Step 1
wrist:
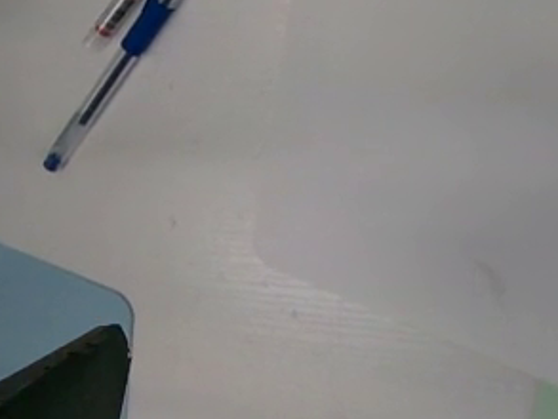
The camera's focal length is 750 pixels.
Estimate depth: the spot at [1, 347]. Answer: 18.0 inches
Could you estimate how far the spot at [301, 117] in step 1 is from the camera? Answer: 12.6 inches
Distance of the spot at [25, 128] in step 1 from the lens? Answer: 16.1 inches
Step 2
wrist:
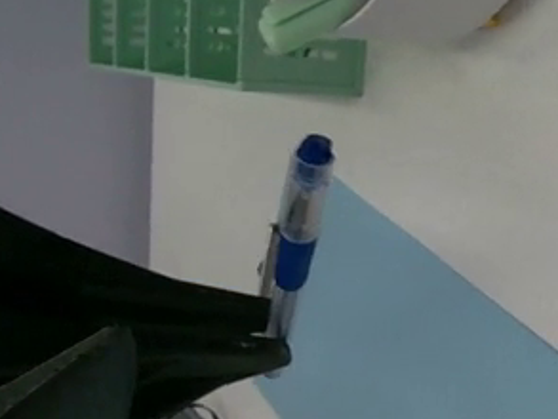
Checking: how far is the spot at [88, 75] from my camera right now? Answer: 33.3 inches
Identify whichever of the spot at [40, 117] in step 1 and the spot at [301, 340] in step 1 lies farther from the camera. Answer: the spot at [40, 117] in step 1
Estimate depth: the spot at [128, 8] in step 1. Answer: 13.9 inches
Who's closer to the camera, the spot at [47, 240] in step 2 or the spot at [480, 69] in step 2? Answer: the spot at [47, 240] in step 2
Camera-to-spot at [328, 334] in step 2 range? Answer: 21.5 inches
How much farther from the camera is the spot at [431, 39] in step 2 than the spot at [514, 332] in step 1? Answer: 3.6 inches
